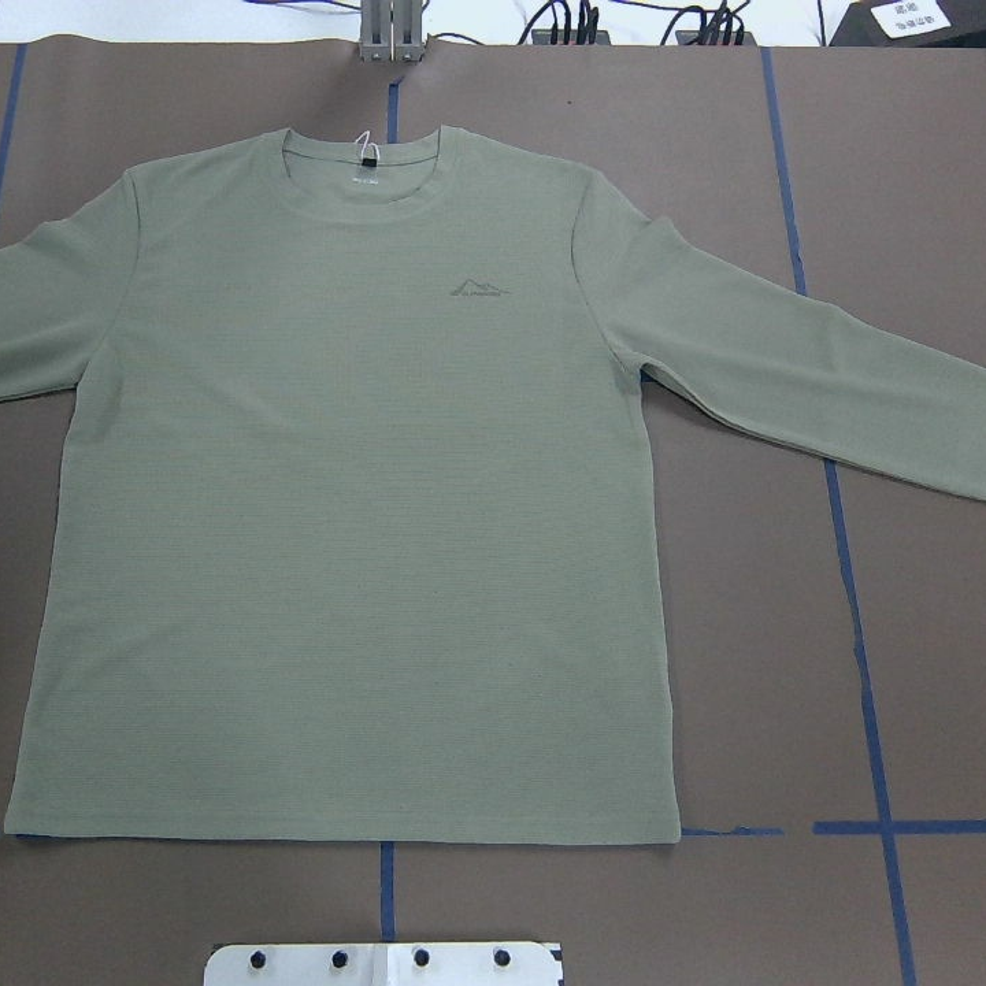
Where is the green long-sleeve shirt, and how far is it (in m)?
(351, 530), 0.846 m
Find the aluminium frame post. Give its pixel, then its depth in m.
(390, 32), 0.986 m
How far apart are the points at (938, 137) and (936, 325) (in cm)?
23.0
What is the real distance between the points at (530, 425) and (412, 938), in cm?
44.5
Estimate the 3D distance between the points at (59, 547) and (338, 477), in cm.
24.9
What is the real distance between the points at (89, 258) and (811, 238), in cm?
71.6
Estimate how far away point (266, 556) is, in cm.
83.5
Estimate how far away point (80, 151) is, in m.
0.98
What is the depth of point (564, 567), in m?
0.84
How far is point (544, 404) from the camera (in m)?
0.89
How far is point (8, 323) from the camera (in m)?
0.91
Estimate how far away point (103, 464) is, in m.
0.86
